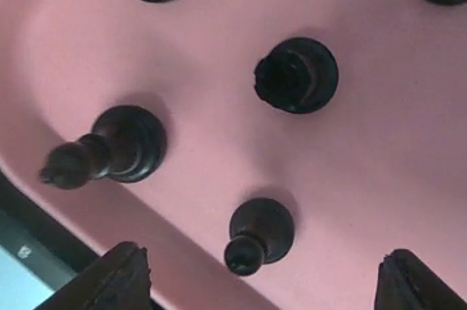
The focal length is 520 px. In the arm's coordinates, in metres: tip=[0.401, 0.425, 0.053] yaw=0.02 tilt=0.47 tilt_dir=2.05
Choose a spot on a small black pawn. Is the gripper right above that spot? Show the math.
Small black pawn: at (259, 233)
Spot straight below the gripper: (291, 236)
Error right in the picture ≈ -0.006 m
Error up in the picture ≈ 0.002 m
Picture right, in the arm's axes = (cos(yaw), sin(yaw)) = (cos(0.02), sin(0.02)) = (1.000, 0.020)
Picture up, in the arm's axes = (-sin(yaw), cos(yaw)) = (-0.020, 1.000)
Move = error right × picture right + error up × picture up = -0.006 × (1.000, 0.020) + 0.002 × (-0.020, 1.000) = (-0.006, 0.002) m
Target = tip + move = (0.401, 0.425) + (-0.006, 0.002) = (0.395, 0.427) m
Length of the move = √((-0.006)² + 0.002²) = 0.006 m
Lined up (within 0.02 m)? 0.006 < 0.02, so yes
